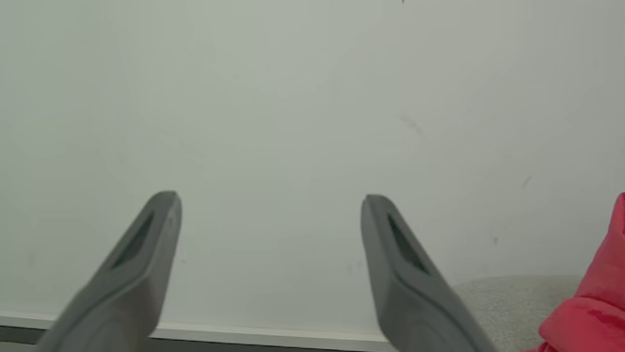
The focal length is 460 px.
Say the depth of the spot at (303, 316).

Seen from the camera, the spot at (303, 316) lies at a depth of 77.0 cm.

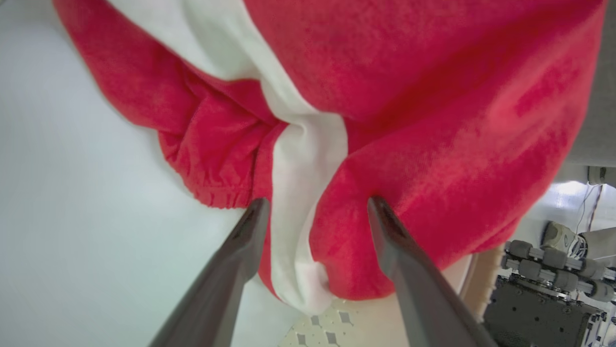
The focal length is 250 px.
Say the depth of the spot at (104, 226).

Seen from the camera, the spot at (104, 226) lies at a depth of 12.9 cm.

